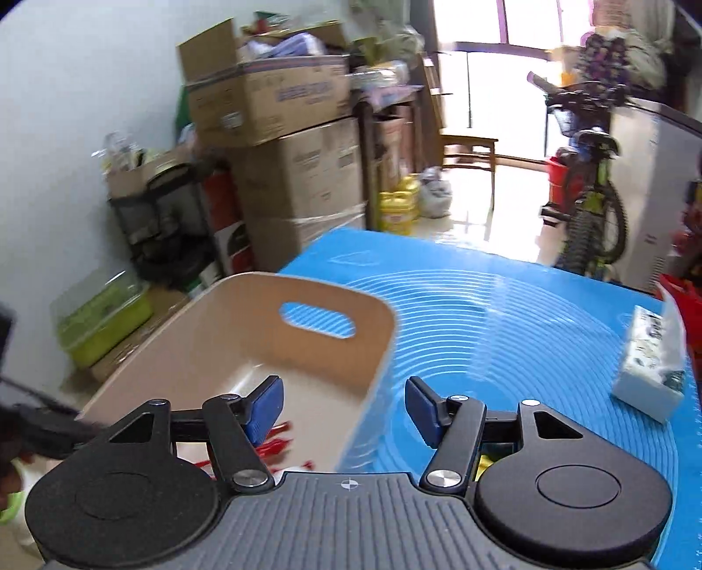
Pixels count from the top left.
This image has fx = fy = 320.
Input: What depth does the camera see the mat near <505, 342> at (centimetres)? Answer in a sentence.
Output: From the lens, the mat near <505, 342> is about 35.6 centimetres away.
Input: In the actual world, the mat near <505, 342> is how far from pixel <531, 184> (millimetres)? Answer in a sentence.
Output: As the crow flies, the mat near <505, 342> to pixel <531, 184> is 2262 millimetres.
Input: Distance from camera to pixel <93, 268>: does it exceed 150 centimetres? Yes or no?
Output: no
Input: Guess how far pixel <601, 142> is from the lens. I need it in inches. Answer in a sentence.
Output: From the viewpoint of this photo, pixel <601, 142> is 20.2 inches away.
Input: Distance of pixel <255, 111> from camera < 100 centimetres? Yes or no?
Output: yes
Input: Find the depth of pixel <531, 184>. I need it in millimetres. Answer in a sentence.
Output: The distance between the lens and pixel <531, 184> is 2035 millimetres.
